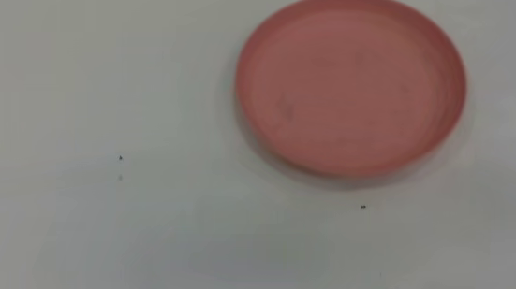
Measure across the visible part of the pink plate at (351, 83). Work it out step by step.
Physical size ≈ 20.1 cm
Edges: (236, 85), (465, 85)
Size in pixels = 465 - 236 = 229 px
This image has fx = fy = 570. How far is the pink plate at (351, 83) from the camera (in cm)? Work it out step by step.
Distance from the camera = focal length * physical size / size in pixels = 570 * 20.1 / 229 = 50.0 cm
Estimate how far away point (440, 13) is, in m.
0.560
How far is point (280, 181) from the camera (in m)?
0.483
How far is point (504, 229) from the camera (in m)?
0.462
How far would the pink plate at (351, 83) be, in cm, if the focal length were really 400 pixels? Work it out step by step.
Distance from the camera = focal length * physical size / size in pixels = 400 * 20.1 / 229 = 35.1 cm
